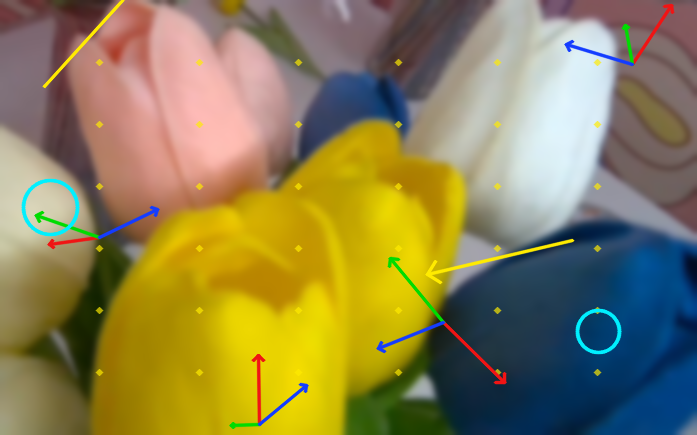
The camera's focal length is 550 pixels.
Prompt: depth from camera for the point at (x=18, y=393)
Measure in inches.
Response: Roughly 2.8 inches

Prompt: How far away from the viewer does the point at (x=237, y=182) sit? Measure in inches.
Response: Roughly 3.7 inches

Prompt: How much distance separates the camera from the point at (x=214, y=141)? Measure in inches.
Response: Roughly 3.5 inches

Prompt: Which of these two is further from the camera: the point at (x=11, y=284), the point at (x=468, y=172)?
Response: The point at (x=468, y=172)

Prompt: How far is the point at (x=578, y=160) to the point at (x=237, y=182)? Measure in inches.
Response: Roughly 2.5 inches

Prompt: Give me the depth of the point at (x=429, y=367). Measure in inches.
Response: Roughly 3.9 inches

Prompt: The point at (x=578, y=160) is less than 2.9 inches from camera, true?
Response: No

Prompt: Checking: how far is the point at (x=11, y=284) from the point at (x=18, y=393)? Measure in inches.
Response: Roughly 0.6 inches

